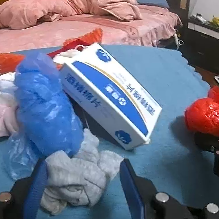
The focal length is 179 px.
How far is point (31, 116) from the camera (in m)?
0.13
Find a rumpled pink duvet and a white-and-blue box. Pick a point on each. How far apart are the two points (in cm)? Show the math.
Rumpled pink duvet: pixel (55, 6), depth ≈ 89.9 cm
White-and-blue box: pixel (110, 95), depth ≈ 15.6 cm
Offset in the image plane ≈ 69.6 cm
Depth offset = 89.9 - 15.6 = 74.3 cm
Distance = √(offset in the image plane² + depth offset²) = √(69.6² + 74.3²) = 101.8 cm
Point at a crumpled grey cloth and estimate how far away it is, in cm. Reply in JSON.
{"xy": [78, 180], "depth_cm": 12.2}
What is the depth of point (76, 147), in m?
0.15
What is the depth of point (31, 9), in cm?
77.7
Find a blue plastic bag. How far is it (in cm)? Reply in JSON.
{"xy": [43, 107], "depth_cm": 13.6}
